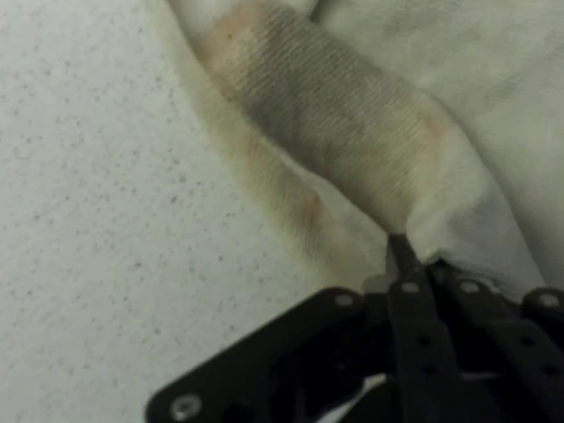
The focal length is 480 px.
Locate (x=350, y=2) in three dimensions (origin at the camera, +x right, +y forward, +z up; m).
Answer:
(0.026, 0.179, 0.079)

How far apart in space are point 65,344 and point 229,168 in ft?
0.41

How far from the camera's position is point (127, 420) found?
25.4 cm

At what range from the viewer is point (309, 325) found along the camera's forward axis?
11.0cm

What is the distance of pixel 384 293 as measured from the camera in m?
0.13

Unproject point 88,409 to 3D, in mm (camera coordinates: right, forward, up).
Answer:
(-99, 256, -102)

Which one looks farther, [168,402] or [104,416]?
[104,416]

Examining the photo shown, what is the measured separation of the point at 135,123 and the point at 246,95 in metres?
0.06

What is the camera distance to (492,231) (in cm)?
16.1

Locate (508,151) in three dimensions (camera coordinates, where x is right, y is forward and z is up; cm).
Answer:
(9.3, 18.9, 2.5)

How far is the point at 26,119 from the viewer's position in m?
0.22

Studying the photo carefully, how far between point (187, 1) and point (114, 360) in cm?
17.2

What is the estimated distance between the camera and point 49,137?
0.22 metres

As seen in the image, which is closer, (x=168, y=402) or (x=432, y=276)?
(x=168, y=402)

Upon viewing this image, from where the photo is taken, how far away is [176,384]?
9.4cm

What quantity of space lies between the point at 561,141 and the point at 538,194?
0.02 meters

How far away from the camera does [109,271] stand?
0.760 ft

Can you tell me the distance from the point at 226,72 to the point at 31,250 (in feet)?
0.43

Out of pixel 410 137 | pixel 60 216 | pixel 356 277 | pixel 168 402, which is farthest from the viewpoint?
pixel 60 216

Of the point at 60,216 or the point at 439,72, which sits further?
the point at 60,216

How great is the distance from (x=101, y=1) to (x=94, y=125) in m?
0.05

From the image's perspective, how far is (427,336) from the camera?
97 mm

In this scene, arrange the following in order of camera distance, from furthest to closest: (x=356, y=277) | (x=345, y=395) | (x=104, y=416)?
1. (x=104, y=416)
2. (x=356, y=277)
3. (x=345, y=395)
